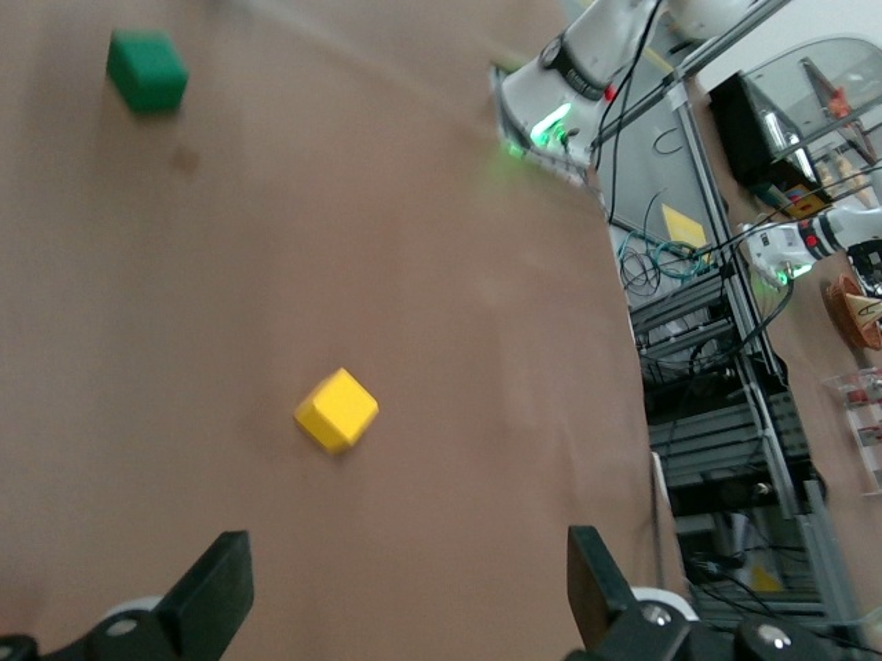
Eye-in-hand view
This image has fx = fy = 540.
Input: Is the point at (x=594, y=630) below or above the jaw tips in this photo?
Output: below
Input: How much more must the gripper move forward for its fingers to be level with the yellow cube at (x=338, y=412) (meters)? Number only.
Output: 0.335
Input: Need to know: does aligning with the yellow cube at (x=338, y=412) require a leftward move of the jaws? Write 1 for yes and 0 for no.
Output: 1
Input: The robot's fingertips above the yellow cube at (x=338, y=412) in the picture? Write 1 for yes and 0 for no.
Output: 0
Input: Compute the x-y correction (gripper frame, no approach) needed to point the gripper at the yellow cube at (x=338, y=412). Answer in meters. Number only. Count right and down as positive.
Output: (-0.091, 0.038)
